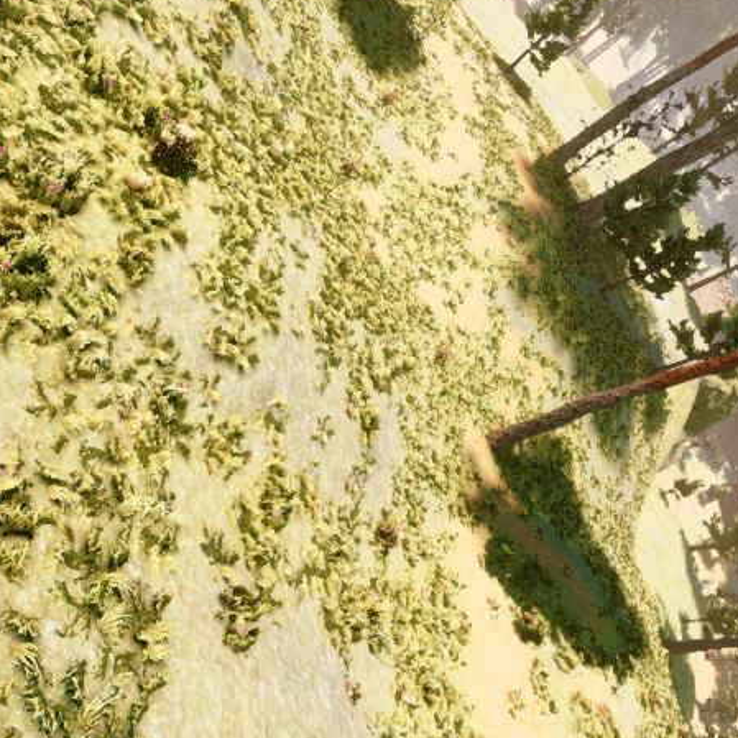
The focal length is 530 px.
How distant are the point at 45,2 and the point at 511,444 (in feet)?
58.0

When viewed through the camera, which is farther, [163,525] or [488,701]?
[488,701]

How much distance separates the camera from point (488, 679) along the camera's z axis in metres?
12.9

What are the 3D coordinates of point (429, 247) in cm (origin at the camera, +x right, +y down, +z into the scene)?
(248, -487, 2128)

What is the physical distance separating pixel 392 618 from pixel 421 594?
1736mm

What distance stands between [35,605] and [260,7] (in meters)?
15.9

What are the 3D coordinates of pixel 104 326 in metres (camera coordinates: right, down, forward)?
(-2.92, -0.47, 5.91)

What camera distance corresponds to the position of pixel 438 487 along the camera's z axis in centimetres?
1614

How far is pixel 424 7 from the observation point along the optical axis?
27006 millimetres

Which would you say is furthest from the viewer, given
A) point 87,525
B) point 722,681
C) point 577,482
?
point 722,681

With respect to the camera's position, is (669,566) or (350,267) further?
(669,566)

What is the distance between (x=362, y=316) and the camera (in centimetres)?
1329

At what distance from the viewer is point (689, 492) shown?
46812mm

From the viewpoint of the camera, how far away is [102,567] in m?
4.55

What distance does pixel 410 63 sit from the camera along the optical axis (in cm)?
2455

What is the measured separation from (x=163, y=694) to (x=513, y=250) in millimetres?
22544

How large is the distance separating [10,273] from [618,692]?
686 inches

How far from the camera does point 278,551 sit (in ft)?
26.8

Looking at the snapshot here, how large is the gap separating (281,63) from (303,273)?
27.5ft

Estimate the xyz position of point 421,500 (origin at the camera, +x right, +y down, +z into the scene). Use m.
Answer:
(1.51, 3.76, 14.86)

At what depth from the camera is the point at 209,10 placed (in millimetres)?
10892

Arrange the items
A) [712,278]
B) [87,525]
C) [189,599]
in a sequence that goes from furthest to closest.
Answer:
[712,278]
[189,599]
[87,525]

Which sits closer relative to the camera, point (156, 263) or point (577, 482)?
point (156, 263)
